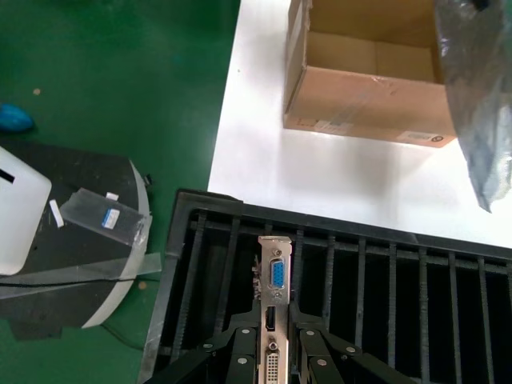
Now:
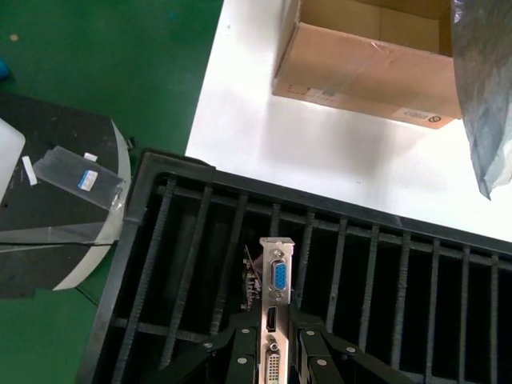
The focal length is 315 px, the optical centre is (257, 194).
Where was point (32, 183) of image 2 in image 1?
[59, 225]
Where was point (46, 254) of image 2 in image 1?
[74, 293]
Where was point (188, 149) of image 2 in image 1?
[210, 184]
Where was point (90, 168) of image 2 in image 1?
[112, 207]
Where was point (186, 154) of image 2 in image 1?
[210, 189]
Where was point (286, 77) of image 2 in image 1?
[296, 112]
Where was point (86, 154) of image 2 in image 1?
[108, 194]
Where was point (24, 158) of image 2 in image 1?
[51, 202]
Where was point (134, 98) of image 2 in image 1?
[147, 137]
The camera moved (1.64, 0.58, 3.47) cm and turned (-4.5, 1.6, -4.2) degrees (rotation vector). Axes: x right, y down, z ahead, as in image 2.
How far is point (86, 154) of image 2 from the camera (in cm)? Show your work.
In image 1: (108, 194)
Lens distortion: small
Without the rotation = (108, 194) rotated by (4.5, -1.6, 4.2) degrees = (98, 158)
Shift in x = 98 - 86 = 12 px
Pixels from centre = 98 - 257 = -159 px
Depth = (focal length * move right - pixels from centre * move ahead) / shift = (315 * 1.64 - (-159) * 3.47) / 12 = (516.6 - (-551.73)) / 12 = 1068.33 / 12 = 89.0 cm
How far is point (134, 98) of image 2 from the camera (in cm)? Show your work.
In image 1: (147, 137)
Lens distortion: small
Without the rotation = (147, 137) rotated by (4.5, -1.6, 4.2) degrees = (140, 102)
Shift in x = 140 - 134 = 6 px, too small to triangulate
Depth by eye: about 120.1 cm
